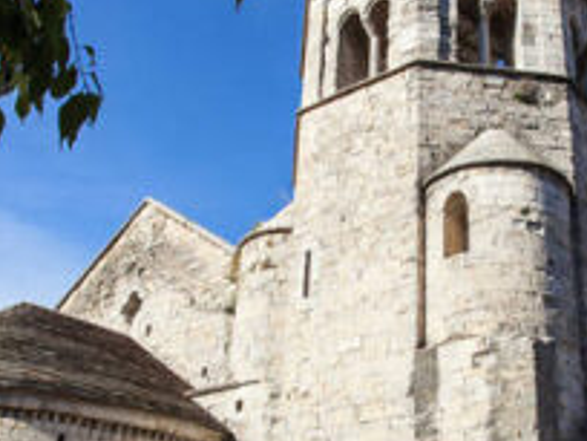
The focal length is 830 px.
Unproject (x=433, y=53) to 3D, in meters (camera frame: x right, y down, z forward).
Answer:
(2.86, -3.35, 16.92)

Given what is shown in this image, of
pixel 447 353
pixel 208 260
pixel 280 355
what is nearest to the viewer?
pixel 447 353

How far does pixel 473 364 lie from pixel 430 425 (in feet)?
4.03

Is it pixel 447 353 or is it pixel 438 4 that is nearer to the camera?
pixel 447 353

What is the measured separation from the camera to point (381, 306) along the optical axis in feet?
49.2

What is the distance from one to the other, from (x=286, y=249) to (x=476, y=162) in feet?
15.0

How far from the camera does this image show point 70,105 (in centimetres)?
390

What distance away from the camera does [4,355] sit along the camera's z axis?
15.2m

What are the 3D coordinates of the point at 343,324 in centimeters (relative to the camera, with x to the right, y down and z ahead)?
(96, 193, 1536)

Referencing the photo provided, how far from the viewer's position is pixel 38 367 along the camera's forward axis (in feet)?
49.6

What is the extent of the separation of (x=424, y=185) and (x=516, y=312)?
3.25m

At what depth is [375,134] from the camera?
16761 mm

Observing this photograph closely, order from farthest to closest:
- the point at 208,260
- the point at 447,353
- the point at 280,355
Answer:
the point at 208,260 > the point at 280,355 > the point at 447,353

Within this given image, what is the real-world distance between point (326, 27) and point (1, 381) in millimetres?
10277

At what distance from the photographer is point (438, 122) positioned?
16218 mm

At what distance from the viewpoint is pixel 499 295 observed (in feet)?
45.1

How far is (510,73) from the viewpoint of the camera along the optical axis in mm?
16726

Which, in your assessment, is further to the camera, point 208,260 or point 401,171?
point 208,260

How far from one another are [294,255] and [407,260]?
273 centimetres

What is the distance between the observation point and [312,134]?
17931mm

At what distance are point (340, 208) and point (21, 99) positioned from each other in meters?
12.7

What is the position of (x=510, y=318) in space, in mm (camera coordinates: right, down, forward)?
(3638, 1629, 13516)
